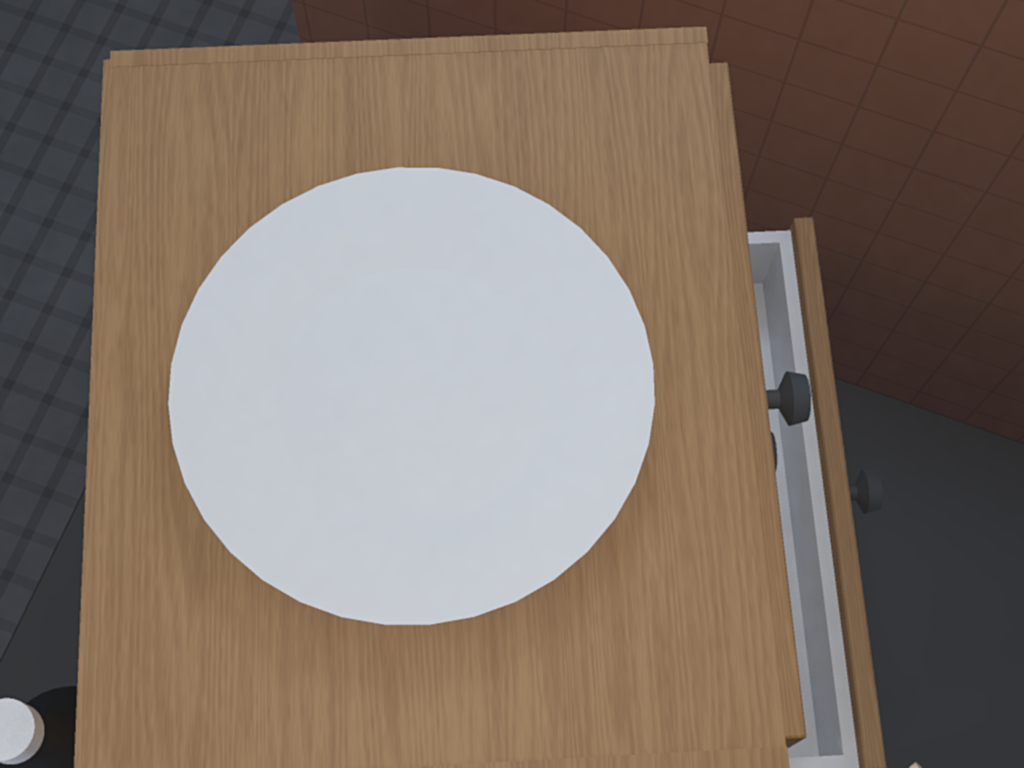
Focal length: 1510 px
How much distance separates the camera from the plate at <411, 396>?
70.4 centimeters.

Compute the depth of the point at <396, 519> in camera coordinates.
68.4 centimeters.

Compare the depth of the point at <638, 406> and the point at <24, 683>; which is closer to the camera?
The point at <638, 406>.

Please report the distance between the lens and the point at <792, 154>.
113.1 centimeters.

I'd like the distance from the camera to the point at <773, 379>.
101.5 centimeters.

What's the camera depth reading for the point at <867, 565>?
108.3 centimeters.

Is the gap between the camera and the point at <189, 247> smaller than 36 centimeters?
No.

